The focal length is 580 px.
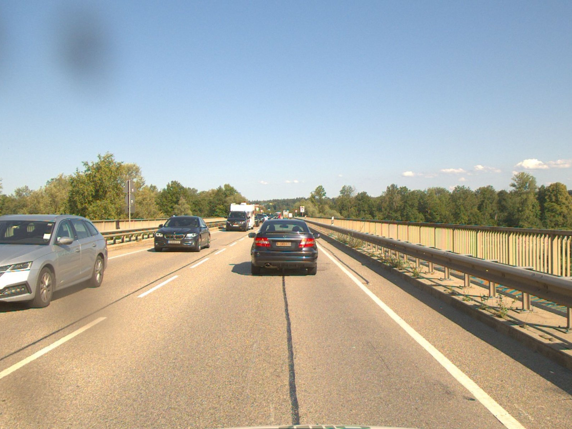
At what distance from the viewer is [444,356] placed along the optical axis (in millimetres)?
6466

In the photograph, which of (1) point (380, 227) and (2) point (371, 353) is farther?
(1) point (380, 227)

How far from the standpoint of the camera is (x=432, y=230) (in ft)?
58.2

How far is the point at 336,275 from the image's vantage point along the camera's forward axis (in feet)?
49.6

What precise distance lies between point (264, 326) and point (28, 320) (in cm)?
361

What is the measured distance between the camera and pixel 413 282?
12843 millimetres

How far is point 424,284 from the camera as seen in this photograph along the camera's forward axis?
39.0ft

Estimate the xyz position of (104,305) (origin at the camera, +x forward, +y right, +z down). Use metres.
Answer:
(10.19, -3.19, 1.52)

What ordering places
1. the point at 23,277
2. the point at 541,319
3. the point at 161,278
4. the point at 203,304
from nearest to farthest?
the point at 541,319
the point at 23,277
the point at 203,304
the point at 161,278

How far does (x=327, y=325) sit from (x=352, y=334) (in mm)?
684

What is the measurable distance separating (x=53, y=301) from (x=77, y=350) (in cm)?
343

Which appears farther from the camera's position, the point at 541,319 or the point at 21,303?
the point at 21,303

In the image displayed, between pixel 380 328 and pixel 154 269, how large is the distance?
10.6m

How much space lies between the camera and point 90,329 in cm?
802

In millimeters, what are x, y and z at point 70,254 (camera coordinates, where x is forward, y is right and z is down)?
(10449, -3878, 686)

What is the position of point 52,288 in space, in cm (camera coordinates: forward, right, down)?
(970, -390, 118)

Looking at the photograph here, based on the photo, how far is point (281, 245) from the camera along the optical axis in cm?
1383

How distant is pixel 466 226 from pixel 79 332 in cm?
983

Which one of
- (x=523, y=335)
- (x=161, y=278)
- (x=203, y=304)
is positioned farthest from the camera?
(x=161, y=278)

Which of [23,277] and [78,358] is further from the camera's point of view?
[23,277]

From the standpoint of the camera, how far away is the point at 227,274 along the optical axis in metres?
15.7

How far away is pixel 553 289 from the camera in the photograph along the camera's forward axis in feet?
21.9

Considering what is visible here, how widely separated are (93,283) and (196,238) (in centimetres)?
1178
